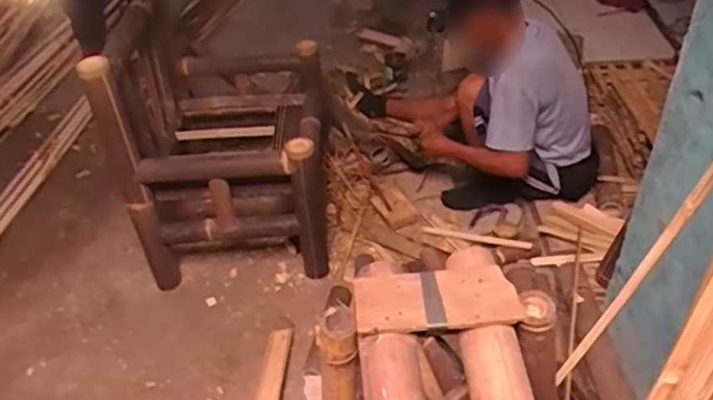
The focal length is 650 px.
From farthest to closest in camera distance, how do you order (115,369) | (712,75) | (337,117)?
(337,117), (115,369), (712,75)

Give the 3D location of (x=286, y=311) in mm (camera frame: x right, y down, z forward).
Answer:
(-215, 343, 2000)

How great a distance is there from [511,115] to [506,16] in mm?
339

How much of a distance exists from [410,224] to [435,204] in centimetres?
20.0

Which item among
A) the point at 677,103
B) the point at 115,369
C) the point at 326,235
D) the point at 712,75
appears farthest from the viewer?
the point at 326,235

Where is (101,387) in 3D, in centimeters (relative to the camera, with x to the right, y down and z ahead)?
(-71.3, 52.3, 181.5)

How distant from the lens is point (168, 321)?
1.944m

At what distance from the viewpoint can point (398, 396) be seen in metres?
0.692

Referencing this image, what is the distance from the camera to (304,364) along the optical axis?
69.60 inches

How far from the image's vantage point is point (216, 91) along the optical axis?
2.469 meters

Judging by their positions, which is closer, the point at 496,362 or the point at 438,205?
the point at 496,362

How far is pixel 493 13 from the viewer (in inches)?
80.22

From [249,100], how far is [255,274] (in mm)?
678

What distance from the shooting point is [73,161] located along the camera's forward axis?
96.53 inches

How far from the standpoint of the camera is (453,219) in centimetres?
225.2

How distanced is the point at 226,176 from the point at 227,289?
423mm

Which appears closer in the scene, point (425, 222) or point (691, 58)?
point (691, 58)

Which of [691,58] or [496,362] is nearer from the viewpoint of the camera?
[496,362]

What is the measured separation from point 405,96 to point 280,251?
1.121m

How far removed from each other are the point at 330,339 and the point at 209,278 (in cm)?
136.4

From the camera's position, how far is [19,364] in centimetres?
181.0

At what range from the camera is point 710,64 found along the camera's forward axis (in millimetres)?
1046

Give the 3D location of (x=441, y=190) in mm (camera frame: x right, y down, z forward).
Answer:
(313, -37, 2402)
